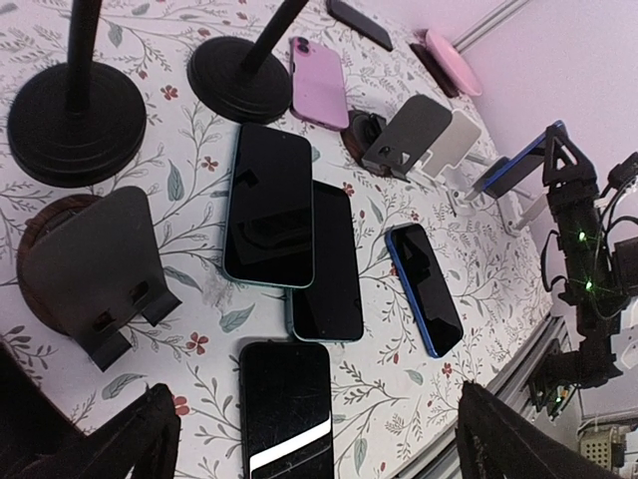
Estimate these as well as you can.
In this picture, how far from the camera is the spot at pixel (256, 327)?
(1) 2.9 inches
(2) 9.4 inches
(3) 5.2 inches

(2) 9.4 inches

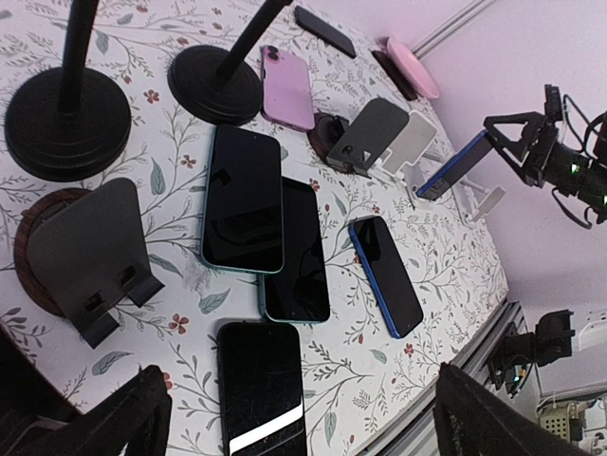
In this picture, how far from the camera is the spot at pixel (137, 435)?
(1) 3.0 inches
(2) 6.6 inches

(1) 3.0 inches

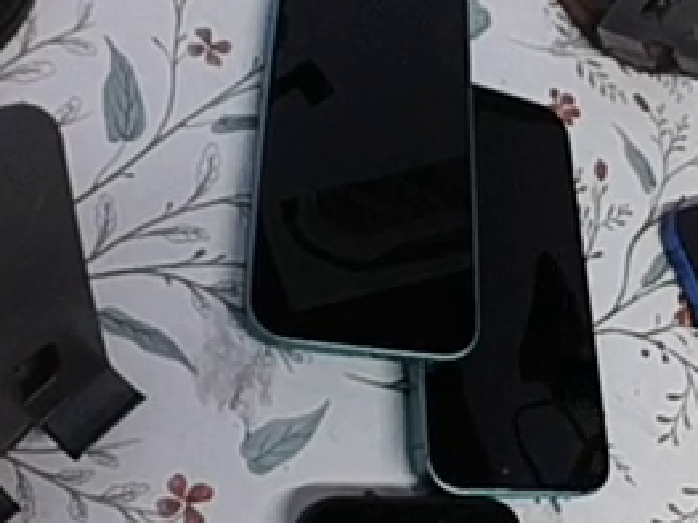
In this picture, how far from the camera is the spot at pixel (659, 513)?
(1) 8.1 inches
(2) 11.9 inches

(2) 11.9 inches

